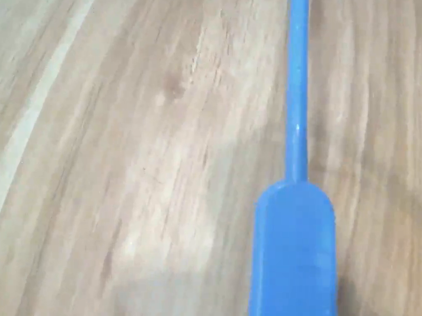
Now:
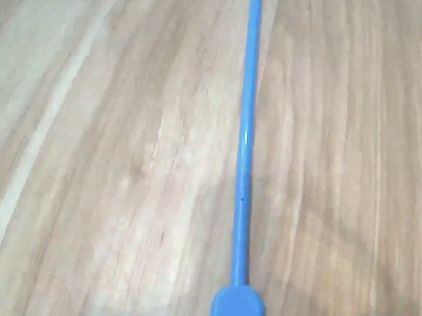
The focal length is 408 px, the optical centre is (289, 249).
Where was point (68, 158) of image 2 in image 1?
[94, 73]
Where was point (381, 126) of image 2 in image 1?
out of view
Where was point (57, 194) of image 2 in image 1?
[82, 112]
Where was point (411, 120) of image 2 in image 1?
out of view
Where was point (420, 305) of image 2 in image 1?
out of view
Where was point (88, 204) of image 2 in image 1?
[118, 122]
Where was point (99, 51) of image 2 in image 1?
out of view
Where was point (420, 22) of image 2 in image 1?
out of view
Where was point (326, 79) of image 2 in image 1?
out of view
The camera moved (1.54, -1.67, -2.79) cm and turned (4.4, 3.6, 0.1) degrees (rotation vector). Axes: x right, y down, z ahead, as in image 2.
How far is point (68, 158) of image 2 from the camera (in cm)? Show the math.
Match in image 1: (94, 73)
Lens distortion: too large to triangulate
Depth by eye: about 18.8 cm
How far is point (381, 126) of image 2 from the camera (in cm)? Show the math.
Match in image 1: out of view, so can't triangulate
Depth by eye: about 21.8 cm
